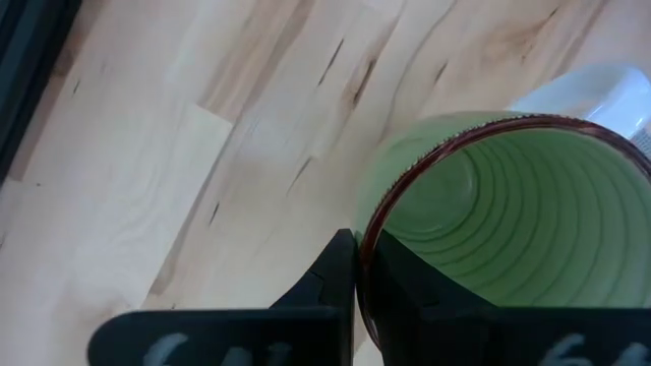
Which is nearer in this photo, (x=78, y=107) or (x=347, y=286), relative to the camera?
(x=347, y=286)

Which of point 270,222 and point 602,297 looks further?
point 270,222

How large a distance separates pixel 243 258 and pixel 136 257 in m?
0.058

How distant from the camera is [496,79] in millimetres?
174

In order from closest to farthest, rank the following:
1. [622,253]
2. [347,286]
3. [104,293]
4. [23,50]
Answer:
[347,286]
[622,253]
[23,50]
[104,293]

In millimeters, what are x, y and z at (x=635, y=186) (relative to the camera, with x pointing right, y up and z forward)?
(93, 0, 99)

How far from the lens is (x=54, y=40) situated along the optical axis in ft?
0.508

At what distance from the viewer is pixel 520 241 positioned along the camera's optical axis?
0.132m

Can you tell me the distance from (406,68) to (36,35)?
0.577 feet

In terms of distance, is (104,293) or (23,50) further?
(104,293)

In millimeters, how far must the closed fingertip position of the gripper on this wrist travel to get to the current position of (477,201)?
75

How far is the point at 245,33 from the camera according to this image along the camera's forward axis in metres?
0.162

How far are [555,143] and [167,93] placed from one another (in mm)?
171

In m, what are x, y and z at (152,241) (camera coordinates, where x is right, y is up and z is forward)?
(-0.097, -0.030, 0.179)

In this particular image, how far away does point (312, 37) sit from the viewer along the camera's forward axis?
0.540 ft

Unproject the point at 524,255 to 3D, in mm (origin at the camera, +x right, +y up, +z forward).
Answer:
(77, -27, 129)

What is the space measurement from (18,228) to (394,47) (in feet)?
0.719

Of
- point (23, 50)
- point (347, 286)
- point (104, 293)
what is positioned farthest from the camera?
point (104, 293)

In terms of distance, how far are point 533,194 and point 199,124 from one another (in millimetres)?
157

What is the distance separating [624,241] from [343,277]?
10.0 centimetres

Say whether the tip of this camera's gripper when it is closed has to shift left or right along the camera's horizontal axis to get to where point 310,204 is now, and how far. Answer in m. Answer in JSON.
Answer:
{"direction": "left", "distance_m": 0.020}

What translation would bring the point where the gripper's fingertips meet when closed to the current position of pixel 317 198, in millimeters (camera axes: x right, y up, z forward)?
(-16, 12, 71)

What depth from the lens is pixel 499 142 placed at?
0.135m

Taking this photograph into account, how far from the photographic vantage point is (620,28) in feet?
0.566

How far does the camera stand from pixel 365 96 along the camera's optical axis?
0.563ft

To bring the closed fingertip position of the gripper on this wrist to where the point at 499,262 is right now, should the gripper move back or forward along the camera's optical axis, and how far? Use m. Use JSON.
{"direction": "forward", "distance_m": 0.025}

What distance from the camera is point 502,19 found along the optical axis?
0.168 metres
